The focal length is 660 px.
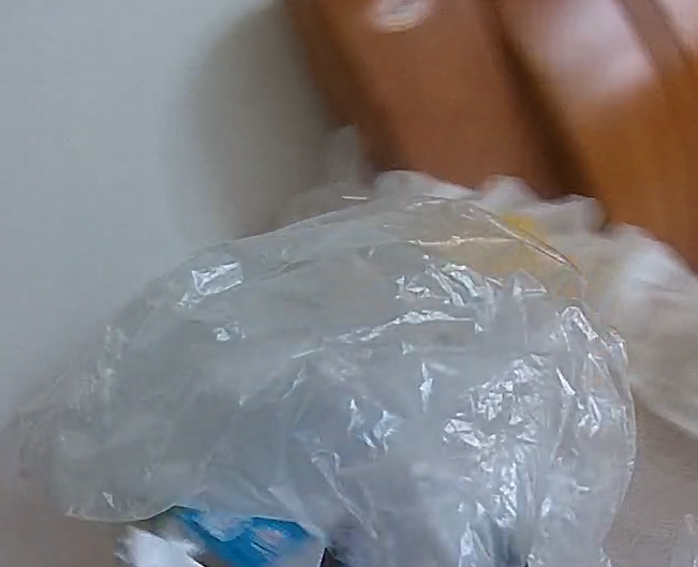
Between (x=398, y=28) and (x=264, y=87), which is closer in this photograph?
(x=398, y=28)

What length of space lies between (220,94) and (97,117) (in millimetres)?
112

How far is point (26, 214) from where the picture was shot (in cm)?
52.8

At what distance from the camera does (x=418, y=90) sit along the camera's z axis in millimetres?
537

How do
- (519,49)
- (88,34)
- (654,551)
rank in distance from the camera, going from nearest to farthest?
(654,551) < (88,34) < (519,49)

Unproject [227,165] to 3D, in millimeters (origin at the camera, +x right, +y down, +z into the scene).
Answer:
(-113, -111, 601)

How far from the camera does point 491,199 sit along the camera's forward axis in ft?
1.53

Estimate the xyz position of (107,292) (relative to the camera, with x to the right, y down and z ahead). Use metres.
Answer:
(-0.223, 0.003, 0.583)

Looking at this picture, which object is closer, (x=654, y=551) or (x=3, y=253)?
(x=654, y=551)

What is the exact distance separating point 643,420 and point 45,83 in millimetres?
513

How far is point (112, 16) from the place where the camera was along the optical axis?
1.677 feet

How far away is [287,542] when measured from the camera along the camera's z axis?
31.6 centimetres

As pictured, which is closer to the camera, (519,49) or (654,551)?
(654,551)

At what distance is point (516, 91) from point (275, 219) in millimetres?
257

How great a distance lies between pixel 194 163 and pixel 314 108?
126 mm

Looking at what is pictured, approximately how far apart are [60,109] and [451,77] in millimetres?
334

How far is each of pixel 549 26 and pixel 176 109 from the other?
0.34 metres

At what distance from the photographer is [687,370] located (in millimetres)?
292

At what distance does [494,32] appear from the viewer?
21.77 inches

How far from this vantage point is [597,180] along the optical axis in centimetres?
58.9

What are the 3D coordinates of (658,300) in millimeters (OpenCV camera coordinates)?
(171, 6, 338)

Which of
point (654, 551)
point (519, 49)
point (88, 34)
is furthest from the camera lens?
point (519, 49)

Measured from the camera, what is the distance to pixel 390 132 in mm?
538
